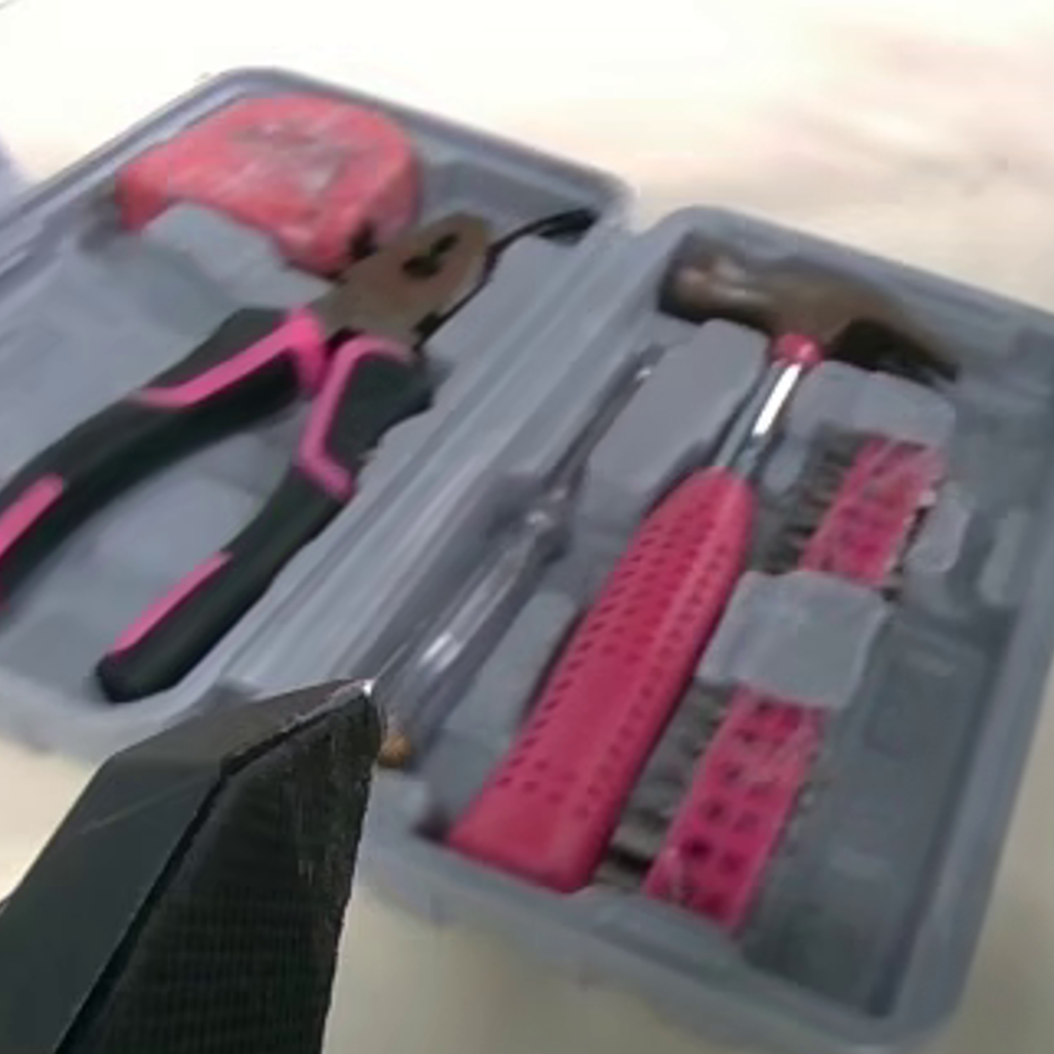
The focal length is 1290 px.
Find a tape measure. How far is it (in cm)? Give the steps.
Location: (264, 165)
Edge pixels: (155, 145), (420, 208)
Size in the image = sqrt((420 - 155)^2 + (208 - 145)^2) = 272 px
True size: about 6.5 cm
Depth = focal length * true size / size in the image = 1290 * 6.5 / 272 = 30.8 cm
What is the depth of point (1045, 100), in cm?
43.8
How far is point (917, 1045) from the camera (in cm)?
18.4
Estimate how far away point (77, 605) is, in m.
0.224
